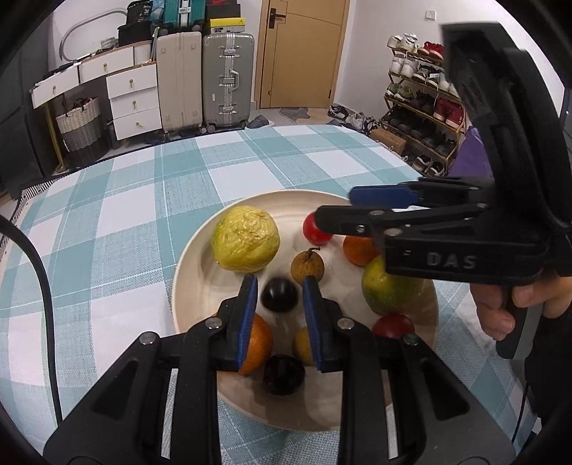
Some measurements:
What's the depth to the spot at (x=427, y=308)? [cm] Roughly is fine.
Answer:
Depth: 14 cm.
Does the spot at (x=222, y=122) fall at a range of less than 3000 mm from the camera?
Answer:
Yes.
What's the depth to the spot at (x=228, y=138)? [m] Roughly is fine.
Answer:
Its depth is about 0.39 m.
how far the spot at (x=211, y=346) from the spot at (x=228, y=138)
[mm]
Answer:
394 mm
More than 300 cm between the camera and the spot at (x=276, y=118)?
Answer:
No.
